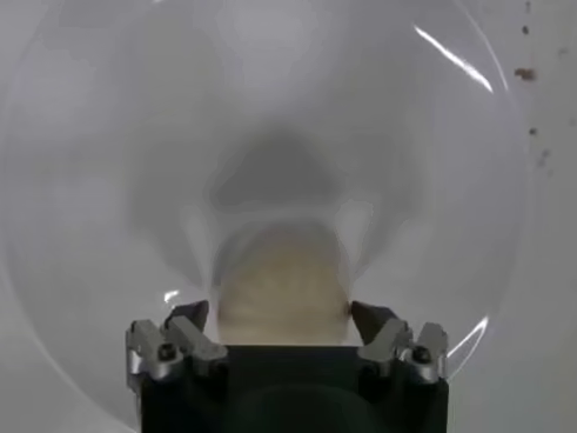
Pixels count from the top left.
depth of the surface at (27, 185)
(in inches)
8.1

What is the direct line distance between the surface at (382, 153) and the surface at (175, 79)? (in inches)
5.4

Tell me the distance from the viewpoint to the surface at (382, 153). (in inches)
9.9

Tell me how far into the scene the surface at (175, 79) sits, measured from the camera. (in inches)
8.9

